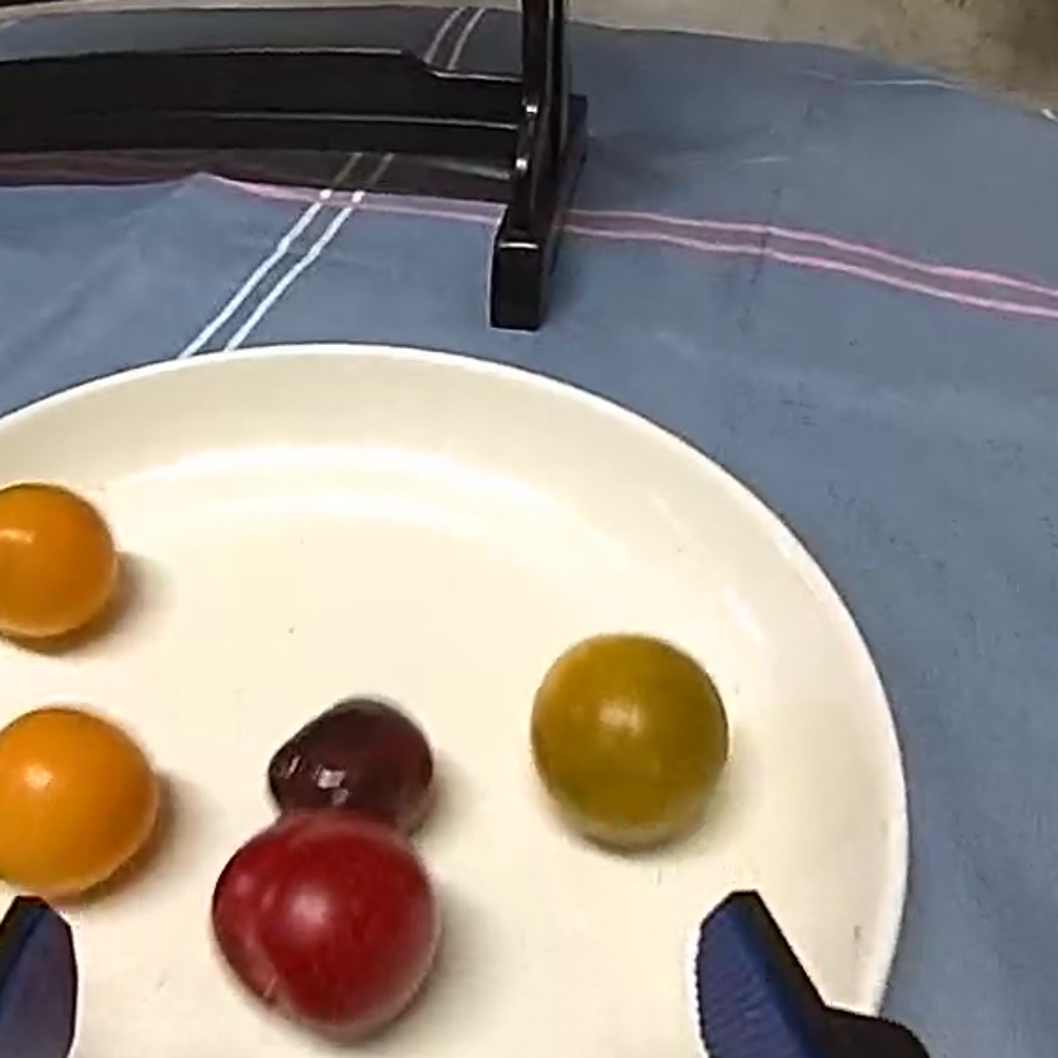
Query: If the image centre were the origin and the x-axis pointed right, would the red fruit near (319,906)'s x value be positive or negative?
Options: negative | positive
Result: negative
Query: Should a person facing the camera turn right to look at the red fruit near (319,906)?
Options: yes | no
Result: yes
